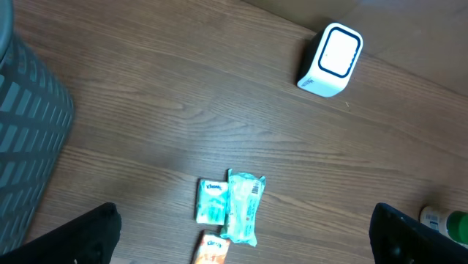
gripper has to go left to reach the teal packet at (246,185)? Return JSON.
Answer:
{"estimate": false}
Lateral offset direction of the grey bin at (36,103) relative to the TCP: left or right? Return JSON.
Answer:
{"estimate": "left"}
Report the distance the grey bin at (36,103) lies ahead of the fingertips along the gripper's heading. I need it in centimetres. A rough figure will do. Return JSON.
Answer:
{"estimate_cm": 17}
